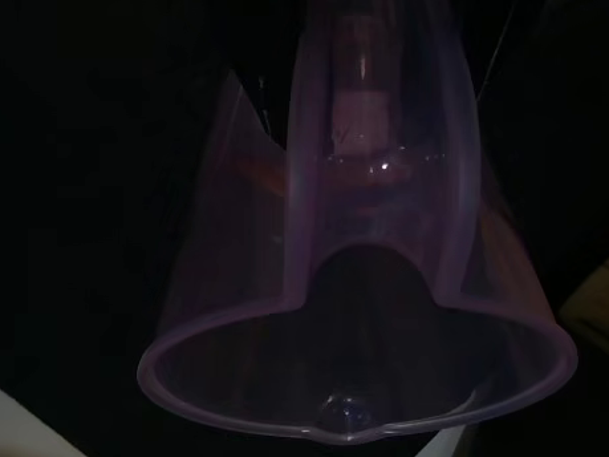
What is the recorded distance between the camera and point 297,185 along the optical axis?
2.92 inches

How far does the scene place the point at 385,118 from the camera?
76 millimetres

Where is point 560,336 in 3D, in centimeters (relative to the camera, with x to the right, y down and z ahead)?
(5.0, 2.1, 10.3)

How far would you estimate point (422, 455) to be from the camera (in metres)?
0.74

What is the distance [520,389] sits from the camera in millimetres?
118

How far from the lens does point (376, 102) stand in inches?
3.00

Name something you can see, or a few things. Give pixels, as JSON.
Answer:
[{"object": "cup", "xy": [350, 380]}]

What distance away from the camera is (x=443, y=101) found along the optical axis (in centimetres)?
7.2

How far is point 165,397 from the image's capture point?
0.11 metres

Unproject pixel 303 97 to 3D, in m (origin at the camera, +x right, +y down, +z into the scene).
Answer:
(0.000, -0.018, 0.073)

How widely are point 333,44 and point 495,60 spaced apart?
23mm

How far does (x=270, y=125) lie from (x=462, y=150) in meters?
0.03

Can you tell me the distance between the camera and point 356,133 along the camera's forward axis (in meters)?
0.08
